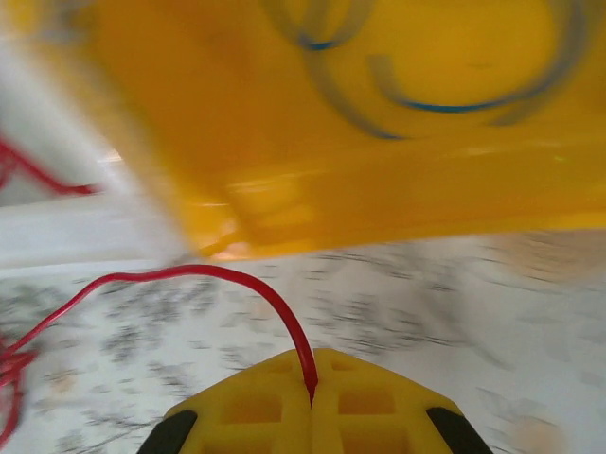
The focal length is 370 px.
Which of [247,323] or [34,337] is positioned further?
[34,337]

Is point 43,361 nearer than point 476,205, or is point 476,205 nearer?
point 476,205

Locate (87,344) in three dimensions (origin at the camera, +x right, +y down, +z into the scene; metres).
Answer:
(-0.089, 0.048, 0.150)

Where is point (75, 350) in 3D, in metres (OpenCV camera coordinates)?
(-0.095, 0.051, 0.151)

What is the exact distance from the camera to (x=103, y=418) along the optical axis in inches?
5.87

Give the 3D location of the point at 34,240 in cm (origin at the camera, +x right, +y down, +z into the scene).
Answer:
(-7.5, 0.4, 10.2)

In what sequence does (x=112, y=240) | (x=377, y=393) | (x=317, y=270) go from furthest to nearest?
(x=317, y=270) → (x=112, y=240) → (x=377, y=393)

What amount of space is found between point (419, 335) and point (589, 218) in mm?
59

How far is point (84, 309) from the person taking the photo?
14.9 centimetres

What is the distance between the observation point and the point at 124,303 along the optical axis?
14.4 centimetres

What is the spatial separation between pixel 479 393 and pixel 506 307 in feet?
0.092

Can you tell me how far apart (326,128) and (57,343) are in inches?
5.58

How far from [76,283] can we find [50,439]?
0.070 m

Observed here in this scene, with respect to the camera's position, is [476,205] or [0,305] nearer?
[476,205]

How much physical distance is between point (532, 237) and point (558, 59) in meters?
0.050

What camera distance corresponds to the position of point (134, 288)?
14.2cm

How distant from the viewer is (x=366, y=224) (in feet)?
0.375

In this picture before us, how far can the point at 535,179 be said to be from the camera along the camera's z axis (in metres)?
0.103

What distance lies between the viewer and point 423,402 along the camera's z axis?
0.065 m

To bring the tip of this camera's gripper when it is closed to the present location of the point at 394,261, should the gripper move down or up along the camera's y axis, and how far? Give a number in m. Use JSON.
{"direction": "up", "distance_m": 0.025}

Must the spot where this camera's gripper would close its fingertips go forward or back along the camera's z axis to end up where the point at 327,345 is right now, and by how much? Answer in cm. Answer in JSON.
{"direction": "forward", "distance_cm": 3.1}

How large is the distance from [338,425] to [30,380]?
16.3 centimetres

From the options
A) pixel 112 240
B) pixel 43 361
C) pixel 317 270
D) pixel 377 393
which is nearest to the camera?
pixel 377 393

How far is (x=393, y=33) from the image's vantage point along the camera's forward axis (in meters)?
0.110

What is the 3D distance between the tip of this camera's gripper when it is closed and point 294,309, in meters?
0.034

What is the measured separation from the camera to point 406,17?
4.30 inches

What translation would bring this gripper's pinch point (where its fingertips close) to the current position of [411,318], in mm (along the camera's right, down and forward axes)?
(32, -7, 24)
